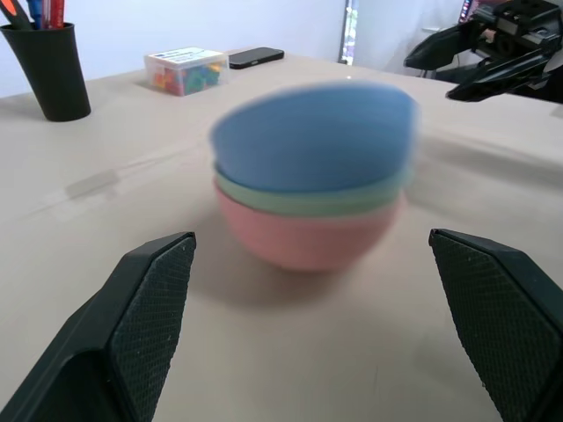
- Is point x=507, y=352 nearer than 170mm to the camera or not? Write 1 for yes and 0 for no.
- 1
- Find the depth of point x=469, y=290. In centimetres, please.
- About 8.3cm.
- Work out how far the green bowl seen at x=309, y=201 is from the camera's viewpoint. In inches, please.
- About 7.4in.
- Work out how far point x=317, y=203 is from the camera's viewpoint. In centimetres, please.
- About 18.8cm.
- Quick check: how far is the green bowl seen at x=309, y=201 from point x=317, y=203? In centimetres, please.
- About 0.4cm.
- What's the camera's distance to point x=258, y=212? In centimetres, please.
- About 19.9cm.
